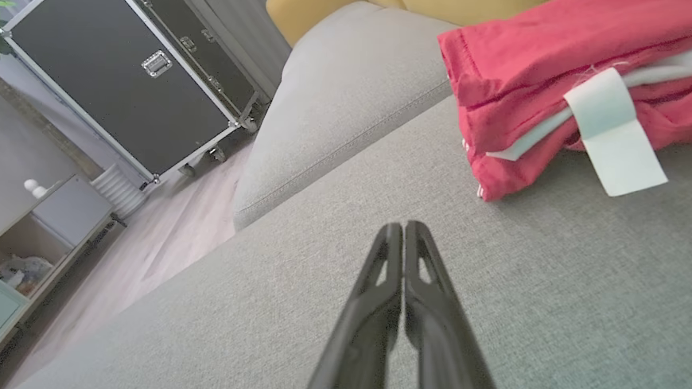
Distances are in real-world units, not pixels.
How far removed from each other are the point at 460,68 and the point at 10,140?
3710mm

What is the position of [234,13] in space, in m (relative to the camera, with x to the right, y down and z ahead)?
(-0.904, -1.480, 3.379)

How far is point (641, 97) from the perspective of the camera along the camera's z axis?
0.562ft

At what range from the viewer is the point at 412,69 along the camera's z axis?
2.098 feet

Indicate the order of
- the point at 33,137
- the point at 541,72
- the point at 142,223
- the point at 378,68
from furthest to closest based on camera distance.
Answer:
the point at 33,137, the point at 142,223, the point at 378,68, the point at 541,72

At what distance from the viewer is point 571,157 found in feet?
0.72

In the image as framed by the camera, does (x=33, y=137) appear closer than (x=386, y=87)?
No

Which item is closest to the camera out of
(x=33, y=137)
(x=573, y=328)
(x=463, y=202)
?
(x=573, y=328)

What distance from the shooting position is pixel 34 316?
101.48 inches

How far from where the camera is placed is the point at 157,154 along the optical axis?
272.4cm

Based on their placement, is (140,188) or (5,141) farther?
(140,188)

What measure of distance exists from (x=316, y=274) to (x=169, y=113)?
8.590 feet

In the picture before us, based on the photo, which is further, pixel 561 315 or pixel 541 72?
pixel 541 72

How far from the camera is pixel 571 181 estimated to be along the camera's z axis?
205 millimetres

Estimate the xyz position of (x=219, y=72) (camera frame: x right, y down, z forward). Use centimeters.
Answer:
(-86.3, -84.3, 287.3)

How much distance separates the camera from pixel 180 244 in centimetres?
191.9

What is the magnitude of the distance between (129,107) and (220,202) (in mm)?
1036

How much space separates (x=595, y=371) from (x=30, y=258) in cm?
306.8

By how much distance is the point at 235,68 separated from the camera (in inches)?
128.27

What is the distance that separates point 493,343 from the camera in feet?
0.54

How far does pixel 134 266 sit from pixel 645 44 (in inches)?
91.40

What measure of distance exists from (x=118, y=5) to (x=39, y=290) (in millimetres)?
1596

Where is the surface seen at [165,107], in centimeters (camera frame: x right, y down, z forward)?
(-109.9, -53.3, 258.6)
